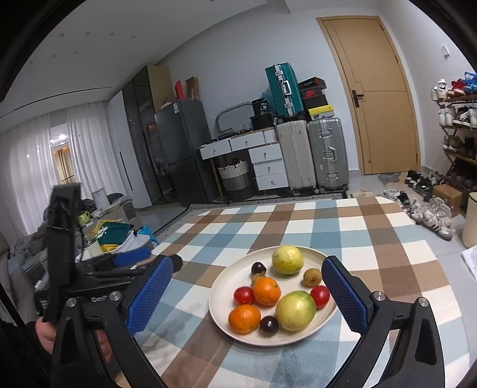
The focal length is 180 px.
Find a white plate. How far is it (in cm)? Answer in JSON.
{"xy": [215, 298], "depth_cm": 26.3}
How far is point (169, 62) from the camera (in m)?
2.275
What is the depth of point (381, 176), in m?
1.834
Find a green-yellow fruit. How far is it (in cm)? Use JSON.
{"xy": [295, 310], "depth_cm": 18.2}
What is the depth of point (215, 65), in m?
2.122
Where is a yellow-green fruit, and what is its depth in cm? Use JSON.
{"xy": [287, 259], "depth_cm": 28.2}
